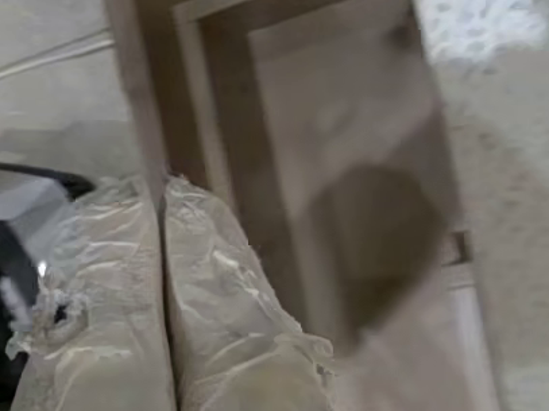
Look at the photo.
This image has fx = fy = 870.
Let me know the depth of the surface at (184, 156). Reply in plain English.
It's about 76.4 centimetres away.
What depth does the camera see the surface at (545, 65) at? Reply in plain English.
Depth: 28.5 centimetres.
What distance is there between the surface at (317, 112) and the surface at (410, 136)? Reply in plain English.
About 9.2 centimetres, straight-line.
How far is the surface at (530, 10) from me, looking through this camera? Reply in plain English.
About 28.6 centimetres from the camera.
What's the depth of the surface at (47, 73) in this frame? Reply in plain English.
The surface at (47, 73) sits about 126.2 centimetres away.
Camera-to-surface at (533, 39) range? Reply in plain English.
The camera is 28.6 centimetres from the surface at (533, 39).
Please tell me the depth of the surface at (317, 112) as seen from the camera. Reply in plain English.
It's roughly 88.8 centimetres from the lens.
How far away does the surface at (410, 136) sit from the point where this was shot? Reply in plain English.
Close to 85.4 centimetres.
